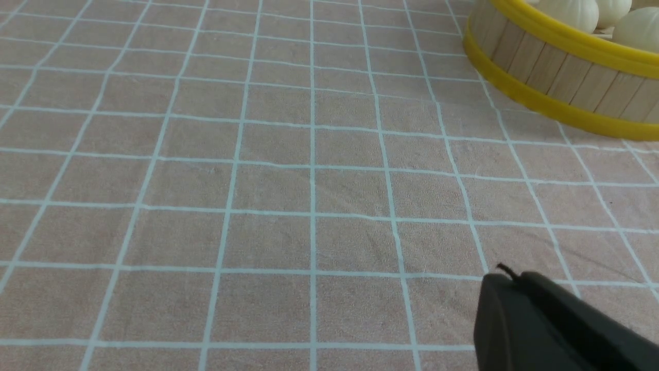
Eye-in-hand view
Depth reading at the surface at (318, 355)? That's 21.1 centimeters.
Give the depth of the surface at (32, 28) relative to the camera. It's 36.6 centimeters away.
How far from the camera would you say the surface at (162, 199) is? I'd estimate 26.3 centimeters.
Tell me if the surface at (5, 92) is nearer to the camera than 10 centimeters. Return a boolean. false
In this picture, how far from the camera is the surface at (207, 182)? Roughly 27.6 centimeters from the viewpoint.
